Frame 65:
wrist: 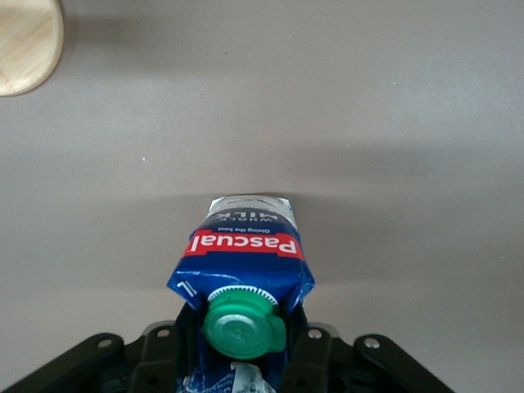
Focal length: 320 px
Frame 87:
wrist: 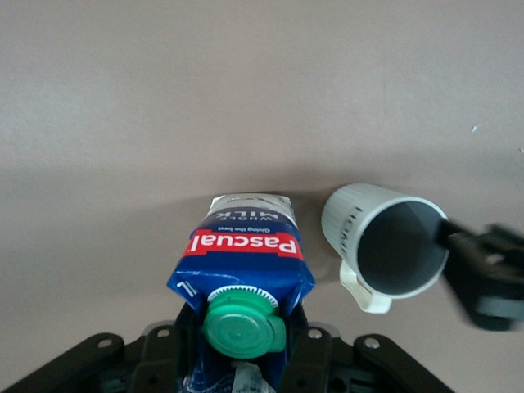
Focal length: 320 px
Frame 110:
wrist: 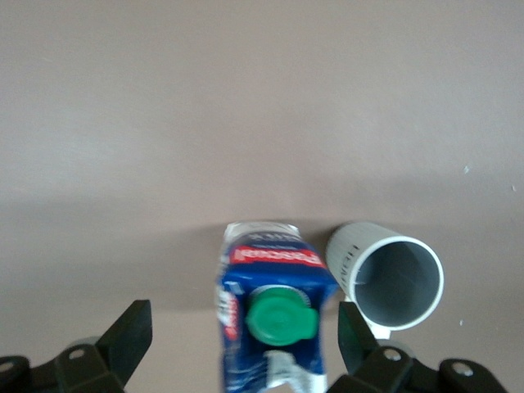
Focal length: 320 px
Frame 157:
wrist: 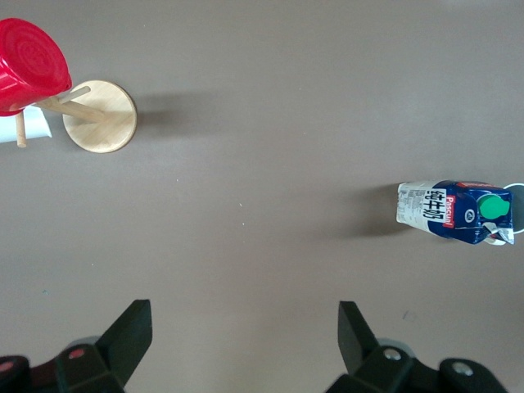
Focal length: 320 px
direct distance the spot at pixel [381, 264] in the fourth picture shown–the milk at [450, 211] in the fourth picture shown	19.8 centimetres
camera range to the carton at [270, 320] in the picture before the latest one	16.3 centimetres
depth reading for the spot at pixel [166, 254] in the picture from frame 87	32.2 centimetres
